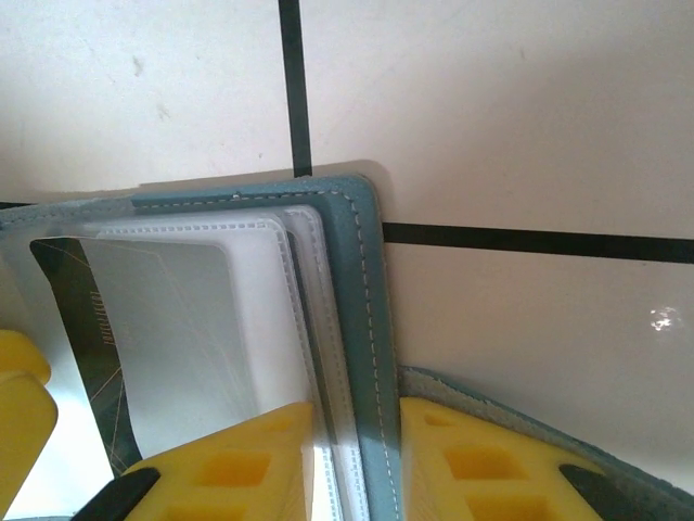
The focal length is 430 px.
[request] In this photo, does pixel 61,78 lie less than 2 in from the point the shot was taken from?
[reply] no
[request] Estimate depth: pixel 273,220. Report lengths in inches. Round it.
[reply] 3 in
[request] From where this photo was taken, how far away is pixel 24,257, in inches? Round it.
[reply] 4 in
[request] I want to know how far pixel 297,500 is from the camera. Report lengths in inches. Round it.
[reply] 3 in
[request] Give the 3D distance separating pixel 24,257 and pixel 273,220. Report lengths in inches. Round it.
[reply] 3 in
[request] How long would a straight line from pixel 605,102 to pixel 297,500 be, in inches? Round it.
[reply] 3 in
